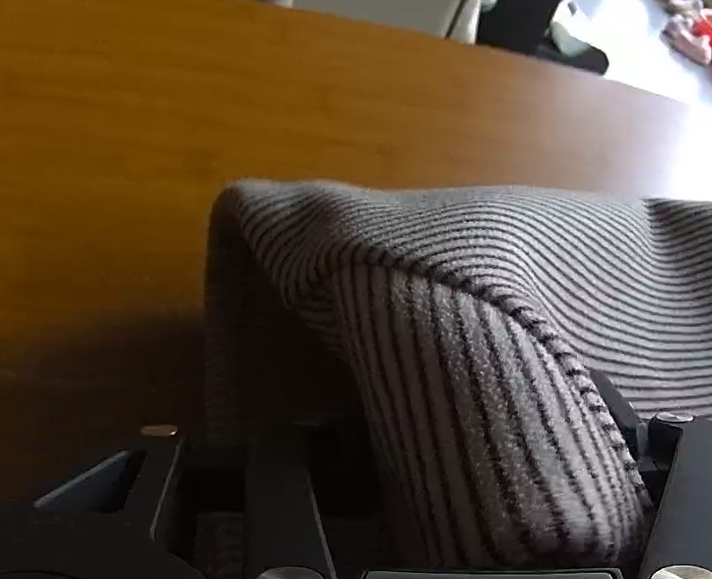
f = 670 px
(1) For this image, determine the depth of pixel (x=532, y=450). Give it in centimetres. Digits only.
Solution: 8.9
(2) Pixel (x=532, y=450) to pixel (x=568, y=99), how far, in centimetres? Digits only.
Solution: 36.5
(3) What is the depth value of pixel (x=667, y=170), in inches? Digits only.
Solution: 15.1
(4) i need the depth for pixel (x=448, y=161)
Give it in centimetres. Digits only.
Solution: 32.3
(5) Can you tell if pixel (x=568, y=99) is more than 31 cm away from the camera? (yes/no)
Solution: yes
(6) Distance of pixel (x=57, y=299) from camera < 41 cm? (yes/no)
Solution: yes
